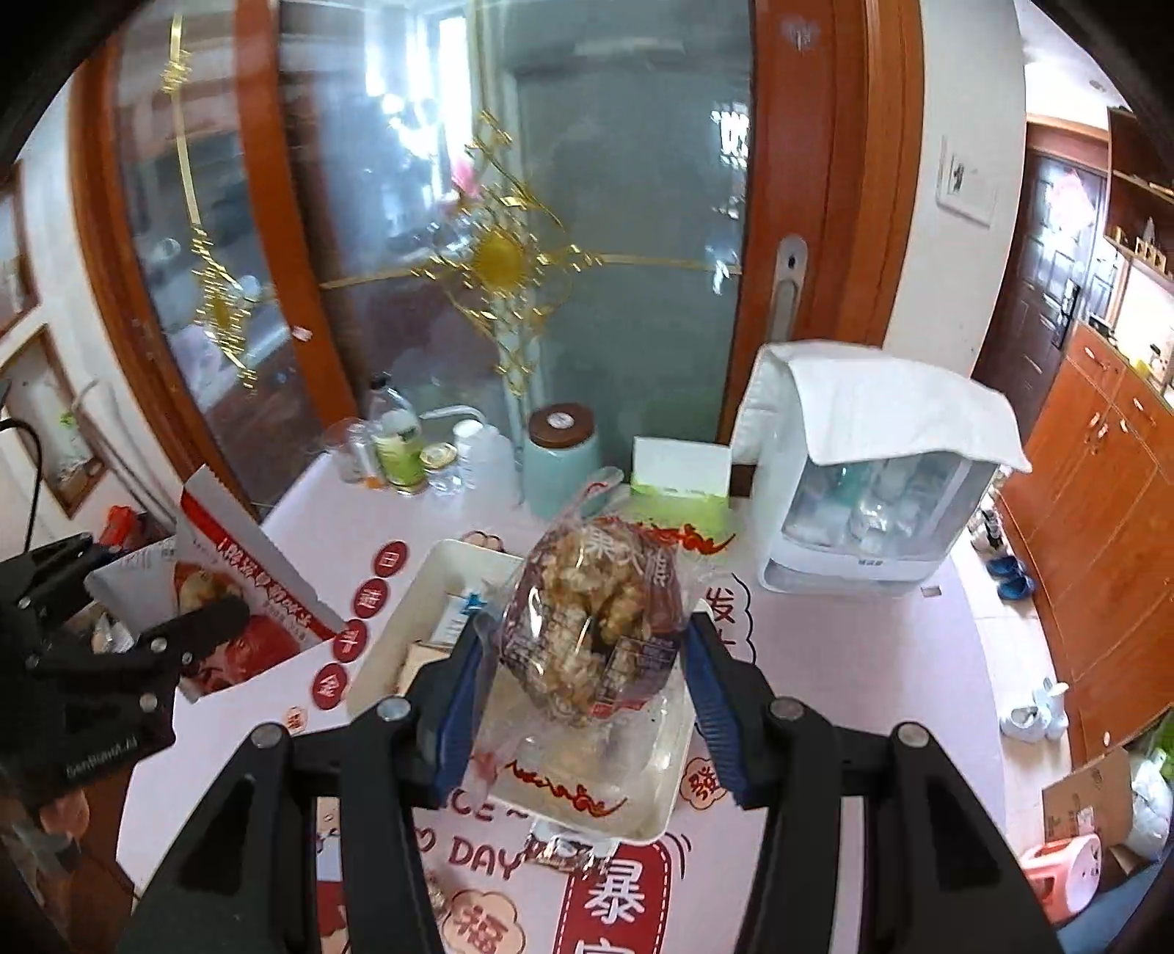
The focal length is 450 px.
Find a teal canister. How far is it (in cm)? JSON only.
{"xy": [560, 455], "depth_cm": 53.4}
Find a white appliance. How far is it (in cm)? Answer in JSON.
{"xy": [874, 452], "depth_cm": 32.7}
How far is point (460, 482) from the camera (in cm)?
66.1
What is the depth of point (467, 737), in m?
0.077
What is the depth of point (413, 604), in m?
0.449
